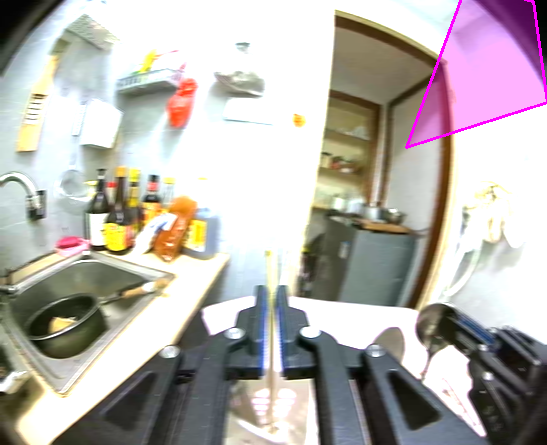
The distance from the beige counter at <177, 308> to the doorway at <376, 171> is 2002 mm.
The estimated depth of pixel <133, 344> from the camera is 246 mm.
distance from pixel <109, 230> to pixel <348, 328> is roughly 682 mm
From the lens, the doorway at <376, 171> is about 1768 mm away.
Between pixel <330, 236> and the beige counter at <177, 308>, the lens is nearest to the beige counter at <177, 308>.
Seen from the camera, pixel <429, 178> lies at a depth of 1037 mm.
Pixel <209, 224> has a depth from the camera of 616 mm.
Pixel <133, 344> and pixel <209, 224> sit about 425 mm from each other.
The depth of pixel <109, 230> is 493 mm.
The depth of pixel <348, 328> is 380 mm.
